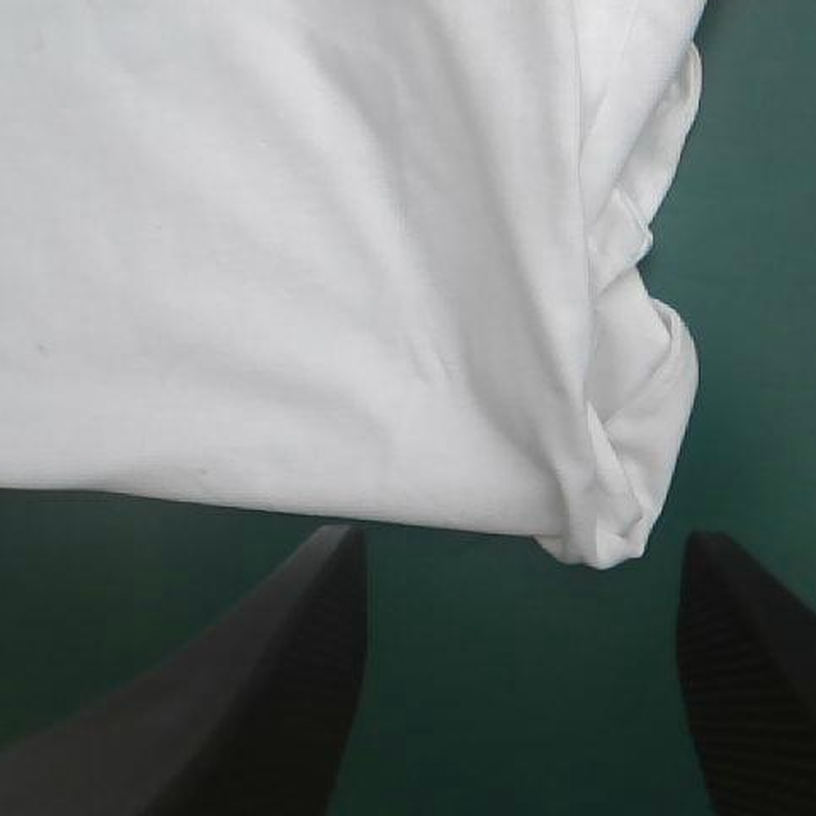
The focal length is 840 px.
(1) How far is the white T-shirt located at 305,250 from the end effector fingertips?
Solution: 19.1 cm
